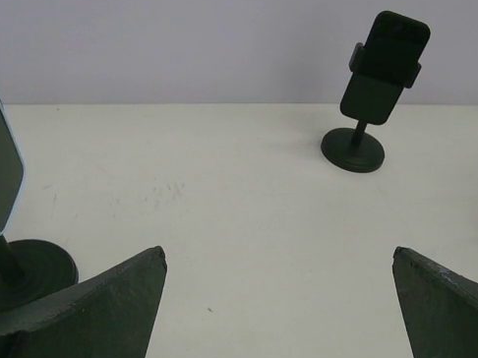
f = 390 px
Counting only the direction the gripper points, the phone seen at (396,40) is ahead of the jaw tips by 40.3 centimeters.
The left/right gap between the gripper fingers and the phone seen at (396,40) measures 14.9 centimeters to the right.
